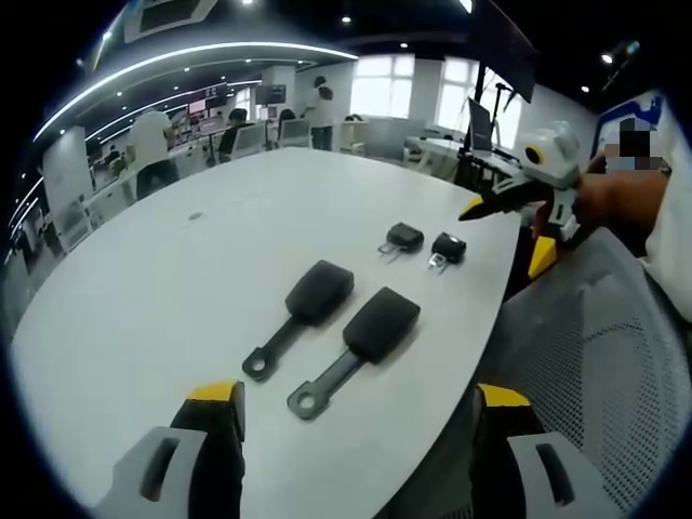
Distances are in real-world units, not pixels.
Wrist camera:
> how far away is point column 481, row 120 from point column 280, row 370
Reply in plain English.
Around 1.252 m, point to point.
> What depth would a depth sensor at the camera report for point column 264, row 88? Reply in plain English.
Maybe 2.656 m.
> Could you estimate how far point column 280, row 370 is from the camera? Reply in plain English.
I'd say 0.187 m.
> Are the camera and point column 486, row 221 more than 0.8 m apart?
No.
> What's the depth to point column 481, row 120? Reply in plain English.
0.808 m from the camera.
